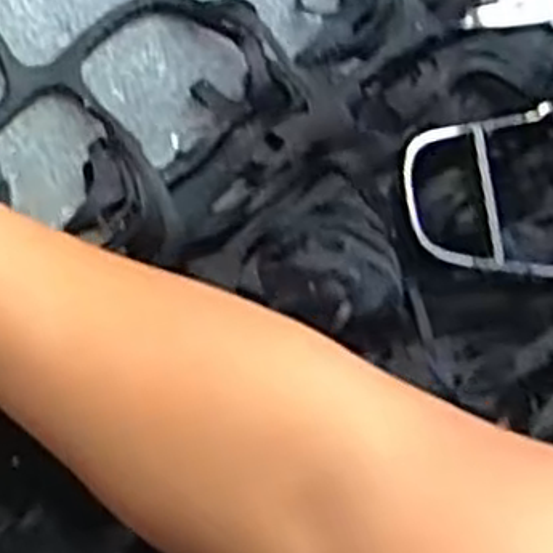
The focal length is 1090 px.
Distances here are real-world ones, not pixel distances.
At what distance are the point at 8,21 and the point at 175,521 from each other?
0.969 feet

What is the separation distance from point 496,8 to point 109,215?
10.67 inches

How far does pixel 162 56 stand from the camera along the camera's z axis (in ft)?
1.875

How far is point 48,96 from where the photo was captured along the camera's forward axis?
0.549 meters

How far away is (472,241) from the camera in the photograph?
0.558 meters

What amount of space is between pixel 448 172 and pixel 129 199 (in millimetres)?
164

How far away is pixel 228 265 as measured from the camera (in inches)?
20.64

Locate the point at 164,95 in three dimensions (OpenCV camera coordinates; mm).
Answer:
(-59, -95, 567)

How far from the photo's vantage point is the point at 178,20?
0.575 meters

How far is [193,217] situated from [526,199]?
0.177m

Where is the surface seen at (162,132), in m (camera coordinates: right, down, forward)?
(-0.059, -0.075, 0.559)

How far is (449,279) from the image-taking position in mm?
555

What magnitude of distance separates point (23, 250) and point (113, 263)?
3.7cm

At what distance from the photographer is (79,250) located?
0.428 meters

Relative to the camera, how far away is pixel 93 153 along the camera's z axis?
1.734 feet

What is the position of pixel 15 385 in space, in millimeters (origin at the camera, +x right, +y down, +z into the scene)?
(-103, 43, 429)

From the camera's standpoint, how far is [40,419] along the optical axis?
428mm

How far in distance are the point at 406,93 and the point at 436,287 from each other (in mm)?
102
